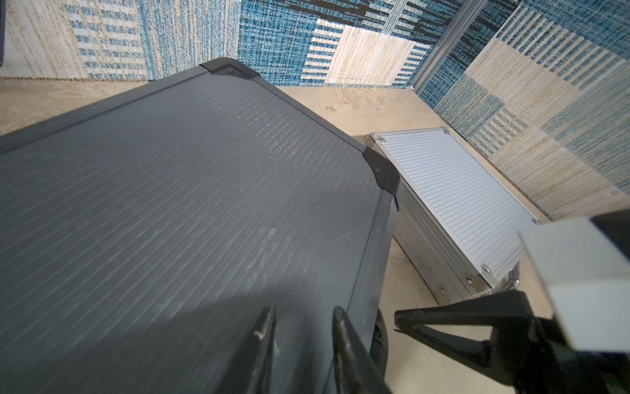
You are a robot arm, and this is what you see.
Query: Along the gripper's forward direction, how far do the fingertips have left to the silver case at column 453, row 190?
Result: 18.3 centimeters
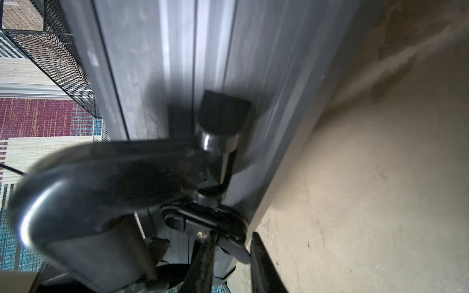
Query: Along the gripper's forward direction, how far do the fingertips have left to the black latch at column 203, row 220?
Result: 0.5 centimeters
